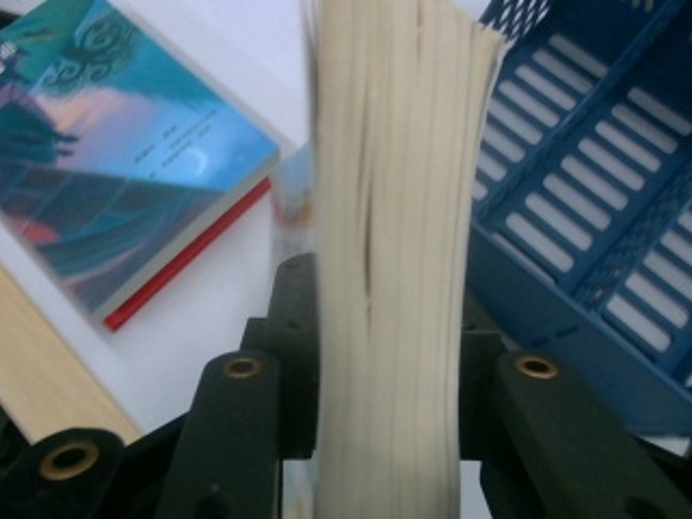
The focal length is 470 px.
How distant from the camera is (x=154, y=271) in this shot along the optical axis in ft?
1.018

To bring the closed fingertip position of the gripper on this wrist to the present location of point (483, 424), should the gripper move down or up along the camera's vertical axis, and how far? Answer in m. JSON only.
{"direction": "down", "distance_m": 0.021}

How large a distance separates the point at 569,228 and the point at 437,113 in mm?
334

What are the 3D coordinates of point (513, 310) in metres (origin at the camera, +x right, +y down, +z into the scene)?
(0.105, 0.032, 0.304)

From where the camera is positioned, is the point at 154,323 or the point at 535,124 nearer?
the point at 154,323

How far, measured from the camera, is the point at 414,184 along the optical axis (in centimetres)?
7.0

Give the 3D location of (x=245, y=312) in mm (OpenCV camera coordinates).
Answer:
(-73, 38, 338)

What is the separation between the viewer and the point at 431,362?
0.071m

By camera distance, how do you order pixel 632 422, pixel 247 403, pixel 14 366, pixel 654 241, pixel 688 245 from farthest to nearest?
pixel 688 245
pixel 14 366
pixel 632 422
pixel 654 241
pixel 247 403

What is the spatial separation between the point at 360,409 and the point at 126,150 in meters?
0.315

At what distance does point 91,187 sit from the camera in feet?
1.031

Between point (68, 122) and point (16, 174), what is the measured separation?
0.052 m

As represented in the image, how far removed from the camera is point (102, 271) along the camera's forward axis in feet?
0.971

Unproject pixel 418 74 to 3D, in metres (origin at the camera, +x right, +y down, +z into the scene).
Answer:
(0.010, -0.027, 0.069)

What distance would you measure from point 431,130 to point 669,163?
40.3cm

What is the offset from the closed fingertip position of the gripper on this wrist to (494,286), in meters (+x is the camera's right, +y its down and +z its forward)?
(0.090, 0.010, 0.188)

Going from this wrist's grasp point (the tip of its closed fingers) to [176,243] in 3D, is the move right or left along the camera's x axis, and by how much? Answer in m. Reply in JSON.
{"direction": "left", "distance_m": 0.115}

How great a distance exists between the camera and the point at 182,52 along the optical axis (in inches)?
16.11

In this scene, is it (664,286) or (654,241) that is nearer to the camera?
(654,241)

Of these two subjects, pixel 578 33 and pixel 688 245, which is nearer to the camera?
pixel 688 245

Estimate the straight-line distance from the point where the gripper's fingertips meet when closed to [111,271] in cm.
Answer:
24.0

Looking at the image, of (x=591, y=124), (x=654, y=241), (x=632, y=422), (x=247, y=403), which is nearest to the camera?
(x=247, y=403)

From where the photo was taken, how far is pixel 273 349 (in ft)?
0.257

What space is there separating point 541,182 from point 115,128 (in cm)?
32.4

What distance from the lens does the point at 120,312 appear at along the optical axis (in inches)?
12.65

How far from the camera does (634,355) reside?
0.246 m
